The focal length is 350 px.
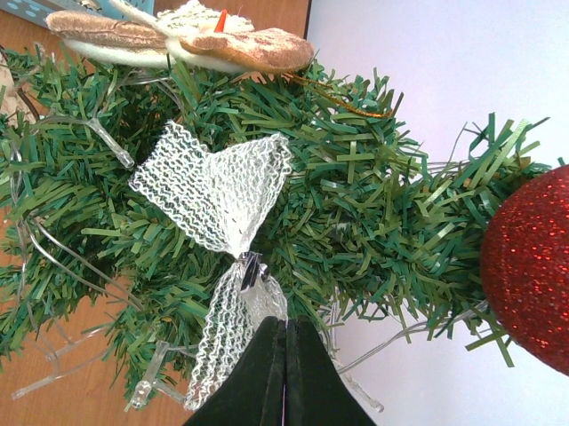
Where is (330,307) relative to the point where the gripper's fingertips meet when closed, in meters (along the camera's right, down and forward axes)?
(0.022, 0.017, 0.082)

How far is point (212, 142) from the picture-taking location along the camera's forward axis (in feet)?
0.487

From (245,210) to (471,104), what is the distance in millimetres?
475

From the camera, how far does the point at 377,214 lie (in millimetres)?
128

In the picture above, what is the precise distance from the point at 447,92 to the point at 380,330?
361mm

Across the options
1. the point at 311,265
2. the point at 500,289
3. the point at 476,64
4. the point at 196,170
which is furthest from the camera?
the point at 476,64

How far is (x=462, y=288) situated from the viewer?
0.111 metres

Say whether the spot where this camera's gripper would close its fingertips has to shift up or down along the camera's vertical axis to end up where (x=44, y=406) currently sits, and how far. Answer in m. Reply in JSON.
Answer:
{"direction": "down", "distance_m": 0.172}

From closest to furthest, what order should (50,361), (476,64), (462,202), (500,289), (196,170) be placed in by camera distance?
(500,289), (462,202), (196,170), (50,361), (476,64)

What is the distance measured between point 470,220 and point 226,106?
10.3 centimetres

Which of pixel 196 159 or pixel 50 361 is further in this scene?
pixel 50 361

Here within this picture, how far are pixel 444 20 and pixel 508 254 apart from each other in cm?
59.8

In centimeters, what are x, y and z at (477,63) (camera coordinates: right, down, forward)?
(27.6, -21.1, 49.0)

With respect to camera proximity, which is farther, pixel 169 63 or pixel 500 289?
pixel 169 63

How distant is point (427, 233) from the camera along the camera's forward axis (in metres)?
0.117

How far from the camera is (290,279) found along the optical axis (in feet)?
0.556

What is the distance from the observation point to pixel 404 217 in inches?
4.74

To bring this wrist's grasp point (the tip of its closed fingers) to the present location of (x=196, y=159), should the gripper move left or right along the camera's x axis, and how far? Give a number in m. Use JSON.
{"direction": "left", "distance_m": 0.034}

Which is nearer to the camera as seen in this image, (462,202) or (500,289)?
(500,289)

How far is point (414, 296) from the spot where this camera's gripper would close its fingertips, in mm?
56

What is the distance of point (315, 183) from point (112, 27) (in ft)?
0.341

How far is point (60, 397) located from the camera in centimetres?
37.2

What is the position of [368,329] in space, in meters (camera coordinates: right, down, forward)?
(0.123, 0.173, 0.505)

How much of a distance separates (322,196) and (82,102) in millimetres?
109

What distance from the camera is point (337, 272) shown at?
0.512 feet

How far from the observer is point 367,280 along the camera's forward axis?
0.150 metres

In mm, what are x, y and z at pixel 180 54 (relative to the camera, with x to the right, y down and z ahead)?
(-40, -61, 135)
